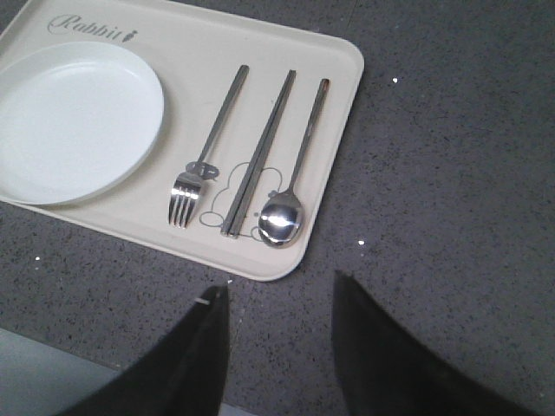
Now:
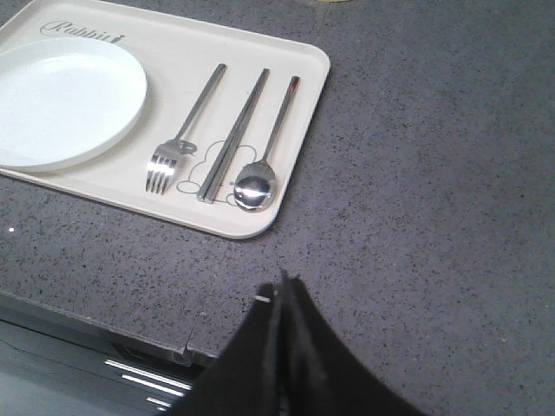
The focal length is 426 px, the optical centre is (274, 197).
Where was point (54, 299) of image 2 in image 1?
[83, 345]
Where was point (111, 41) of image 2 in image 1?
[123, 39]
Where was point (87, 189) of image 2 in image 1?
[109, 222]
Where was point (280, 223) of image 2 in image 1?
[308, 260]
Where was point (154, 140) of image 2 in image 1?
[175, 163]
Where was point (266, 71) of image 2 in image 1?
[292, 73]
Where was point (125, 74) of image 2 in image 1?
[140, 83]
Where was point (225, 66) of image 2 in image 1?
[247, 68]
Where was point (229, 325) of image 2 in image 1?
[256, 375]
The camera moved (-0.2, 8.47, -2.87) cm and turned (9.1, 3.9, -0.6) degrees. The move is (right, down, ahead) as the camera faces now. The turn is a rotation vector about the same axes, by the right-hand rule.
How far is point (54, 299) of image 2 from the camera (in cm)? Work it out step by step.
Same point in image 1: (83, 345)
Lens distortion: small
Without the rotation = (83, 345) rotated by (-9.1, -3.9, 0.6) degrees = (29, 431)
Disparity in y = 431 - 299 = 132 px
Pixels from centre = 431 - 197 = 234 px
Depth = (focal length * move down - pixels from centre * move ahead) / disparity = (426 * 8.47 - 234 * (-2.87)) / 132 = (3608.22 - (-671.58)) / 132 = 4279.8 / 132 = 32.4 cm
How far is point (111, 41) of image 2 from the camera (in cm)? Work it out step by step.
Same point in image 1: (123, 39)
Lens distortion: small
Without the rotation = (123, 39) rotated by (-9.1, -3.9, 0.6) degrees = (98, 108)
Disparity in y = 108 - 41 = 67 px
Pixels from centre = 108 - 197 = -89 px
Depth = (focal length * move down - pixels from centre * move ahead) / disparity = (426 * 8.47 - (-89) * (-2.87)) / 67 = (3608.22 - 255.43) / 67 = 3352.79 / 67 = 50.0 cm
